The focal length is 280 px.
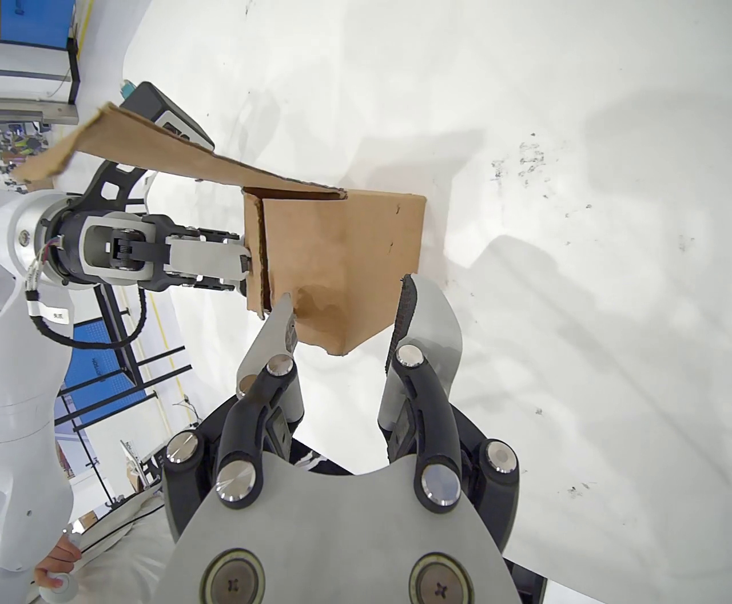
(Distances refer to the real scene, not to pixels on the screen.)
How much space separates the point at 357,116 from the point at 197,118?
24.6 centimetres

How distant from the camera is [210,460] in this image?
0.227ft

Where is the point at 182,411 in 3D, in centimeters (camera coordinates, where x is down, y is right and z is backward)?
(121.9, -172.9, -272.4)

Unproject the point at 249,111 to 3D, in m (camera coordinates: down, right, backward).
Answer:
(-0.172, -0.099, -0.257)

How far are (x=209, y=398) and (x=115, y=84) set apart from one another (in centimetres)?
257.6

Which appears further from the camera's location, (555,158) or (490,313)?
(490,313)

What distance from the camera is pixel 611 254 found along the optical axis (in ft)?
0.386

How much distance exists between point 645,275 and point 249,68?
12.84 inches

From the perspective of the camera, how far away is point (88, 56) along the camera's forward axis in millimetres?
2315

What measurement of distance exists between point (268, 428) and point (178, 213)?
0.456m

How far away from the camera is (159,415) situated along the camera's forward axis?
326.1cm

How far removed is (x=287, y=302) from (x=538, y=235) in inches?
5.11

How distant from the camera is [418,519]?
51 millimetres

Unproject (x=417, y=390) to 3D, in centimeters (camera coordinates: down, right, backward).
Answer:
(2.8, 1.8, -7.6)

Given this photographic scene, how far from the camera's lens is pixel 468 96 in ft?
0.457

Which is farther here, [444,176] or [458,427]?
[444,176]

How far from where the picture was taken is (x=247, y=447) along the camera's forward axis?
63mm

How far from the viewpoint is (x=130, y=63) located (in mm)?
407

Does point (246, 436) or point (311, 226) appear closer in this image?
point (246, 436)

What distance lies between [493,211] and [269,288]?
13.0cm

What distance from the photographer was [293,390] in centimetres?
8.8

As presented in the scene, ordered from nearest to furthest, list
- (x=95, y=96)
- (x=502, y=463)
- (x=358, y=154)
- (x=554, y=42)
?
(x=502, y=463) → (x=554, y=42) → (x=358, y=154) → (x=95, y=96)

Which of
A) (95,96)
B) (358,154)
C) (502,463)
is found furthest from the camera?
(95,96)
